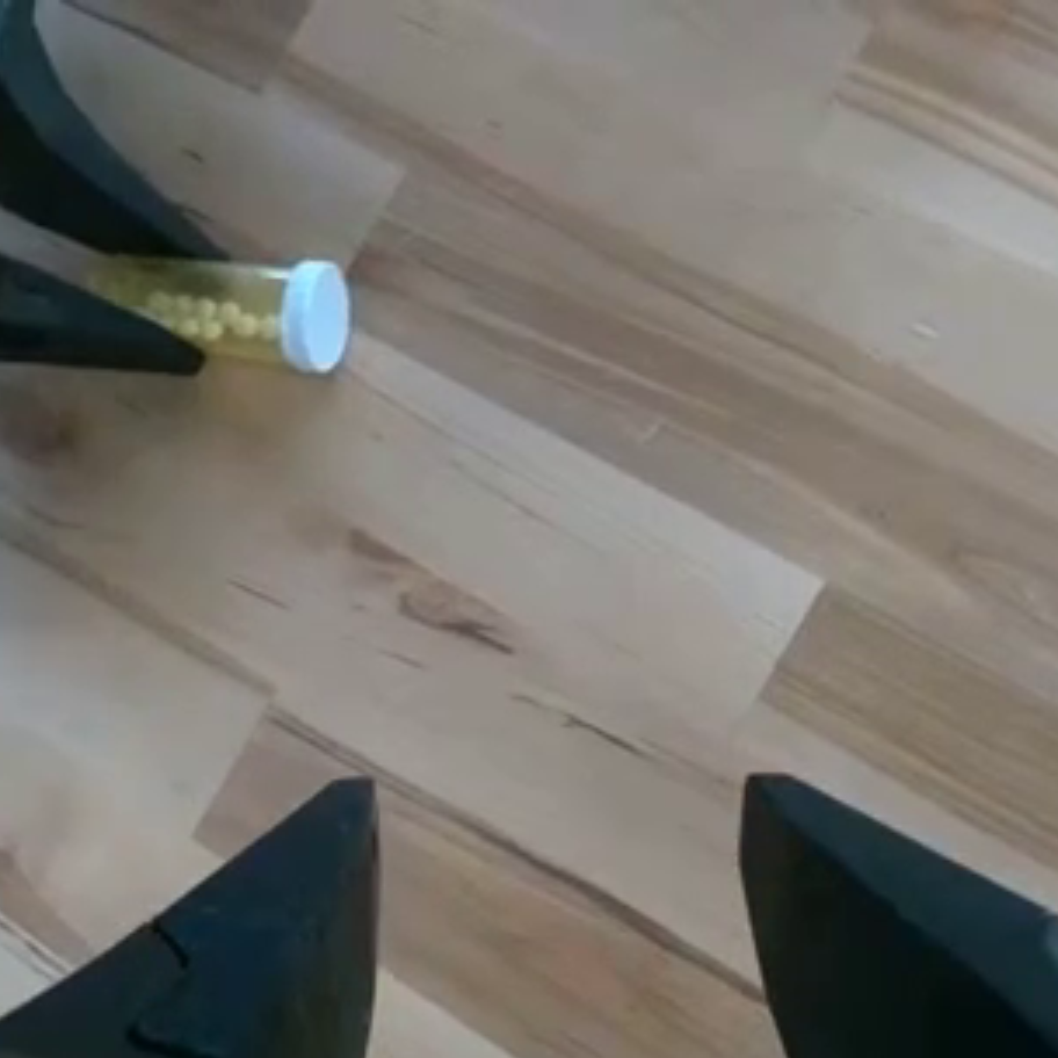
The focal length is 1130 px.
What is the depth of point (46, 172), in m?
0.267
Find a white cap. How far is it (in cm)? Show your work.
Position in the image: (314, 311)
Endpoints: (316, 262), (316, 374)
Apparent size = 374 − 262 = 112 px
Actual size ≈ 2.7 cm
Distance from the camera = focal length × actual size ÷ apparent size = 1130 × 2.7 ÷ 112 = 27.2 cm
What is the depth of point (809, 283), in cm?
27.0
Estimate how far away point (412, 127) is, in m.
0.294
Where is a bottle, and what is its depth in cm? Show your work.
Position in the image: (245, 311)
Endpoints: (140, 314), (348, 318)
Apparent size = √((348 − 140)² + (318 − 314)²) = 208 px
Actual size ≈ 5.2 cm
Distance from the camera = focal length × actual size ÷ apparent size = 1130 × 5.2 ÷ 208 = 28.2 cm
